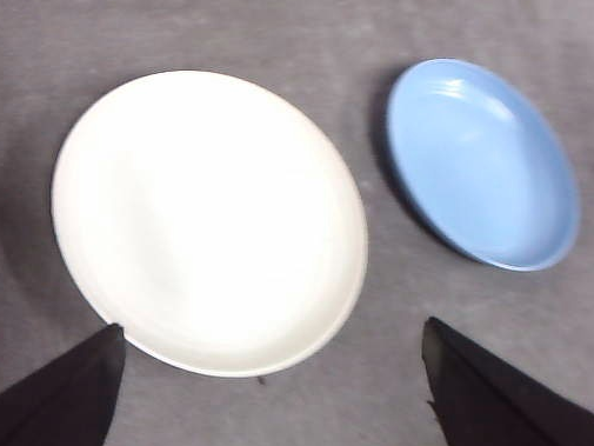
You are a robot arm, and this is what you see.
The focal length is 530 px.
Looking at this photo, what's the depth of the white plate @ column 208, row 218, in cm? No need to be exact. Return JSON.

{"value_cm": 35}

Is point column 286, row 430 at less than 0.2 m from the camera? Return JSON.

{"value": false}

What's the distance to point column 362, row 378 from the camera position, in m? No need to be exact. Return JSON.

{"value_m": 0.36}

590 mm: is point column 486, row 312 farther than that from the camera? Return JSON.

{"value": false}

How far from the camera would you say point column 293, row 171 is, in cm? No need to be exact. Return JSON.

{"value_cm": 39}

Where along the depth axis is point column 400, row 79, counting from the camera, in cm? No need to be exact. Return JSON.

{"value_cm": 45}

